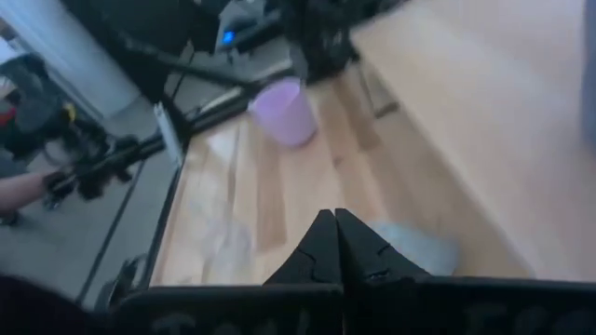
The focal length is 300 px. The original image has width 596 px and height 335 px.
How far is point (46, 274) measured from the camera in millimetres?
2148

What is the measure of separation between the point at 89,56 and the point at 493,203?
446.7 centimetres

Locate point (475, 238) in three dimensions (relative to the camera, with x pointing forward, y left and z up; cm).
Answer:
(30.6, -18.0, -7.1)

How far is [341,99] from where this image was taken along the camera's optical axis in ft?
1.937

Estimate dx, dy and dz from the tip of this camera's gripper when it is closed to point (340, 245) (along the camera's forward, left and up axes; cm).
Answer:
(-2.6, -0.1, -0.2)

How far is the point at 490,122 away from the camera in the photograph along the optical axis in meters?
0.209

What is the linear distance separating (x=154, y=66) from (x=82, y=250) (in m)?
2.153

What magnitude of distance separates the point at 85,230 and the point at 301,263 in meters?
2.879

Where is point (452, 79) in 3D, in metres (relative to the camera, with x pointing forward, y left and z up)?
(0.258, -0.131, 0.077)

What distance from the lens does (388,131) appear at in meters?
0.469

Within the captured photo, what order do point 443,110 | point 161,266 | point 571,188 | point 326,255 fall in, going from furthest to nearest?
point 161,266 > point 443,110 > point 571,188 > point 326,255

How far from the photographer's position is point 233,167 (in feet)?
1.914

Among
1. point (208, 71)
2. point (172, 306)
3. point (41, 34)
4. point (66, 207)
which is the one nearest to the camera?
point (172, 306)

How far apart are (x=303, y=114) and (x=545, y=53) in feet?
1.068

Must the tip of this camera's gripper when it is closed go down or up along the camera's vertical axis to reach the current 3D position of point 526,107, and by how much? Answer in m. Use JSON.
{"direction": "up", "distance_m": 0.061}

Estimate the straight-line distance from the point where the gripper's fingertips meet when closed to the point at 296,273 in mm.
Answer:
48

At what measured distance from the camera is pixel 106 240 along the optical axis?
214.1cm

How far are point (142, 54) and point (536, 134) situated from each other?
0.670 metres

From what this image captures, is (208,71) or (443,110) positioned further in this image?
(208,71)

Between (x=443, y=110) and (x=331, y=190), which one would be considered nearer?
(x=443, y=110)

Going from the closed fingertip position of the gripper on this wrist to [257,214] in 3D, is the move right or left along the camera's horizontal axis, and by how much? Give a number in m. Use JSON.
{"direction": "left", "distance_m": 0.074}

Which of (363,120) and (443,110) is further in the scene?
(363,120)

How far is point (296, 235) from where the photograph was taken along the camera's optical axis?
403mm

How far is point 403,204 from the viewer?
36.9 cm

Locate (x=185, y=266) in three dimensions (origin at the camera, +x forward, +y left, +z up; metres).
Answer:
(0.450, 0.169, -0.146)

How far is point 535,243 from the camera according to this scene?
0.148 metres
